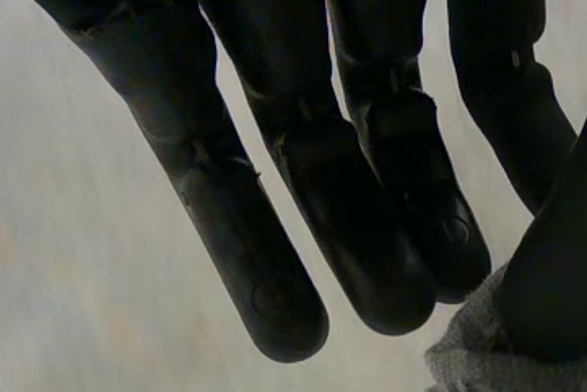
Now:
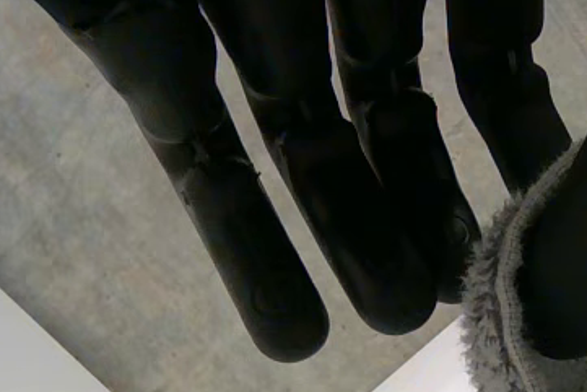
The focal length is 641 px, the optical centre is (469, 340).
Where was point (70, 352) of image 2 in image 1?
out of view
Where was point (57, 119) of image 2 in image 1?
out of view
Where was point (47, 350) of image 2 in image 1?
out of view
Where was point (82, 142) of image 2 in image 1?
out of view
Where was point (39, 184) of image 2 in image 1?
out of view
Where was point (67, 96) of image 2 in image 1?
out of view
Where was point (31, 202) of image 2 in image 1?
out of view
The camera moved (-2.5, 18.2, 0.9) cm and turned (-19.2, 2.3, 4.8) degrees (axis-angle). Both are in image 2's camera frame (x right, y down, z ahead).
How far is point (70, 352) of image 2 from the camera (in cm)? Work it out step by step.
Match in image 1: out of view, so can't triangulate
Estimated depth ≈ 59.1 cm
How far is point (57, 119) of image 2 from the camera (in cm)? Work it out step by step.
Match in image 1: out of view, so can't triangulate
Estimated depth ≈ 55.2 cm
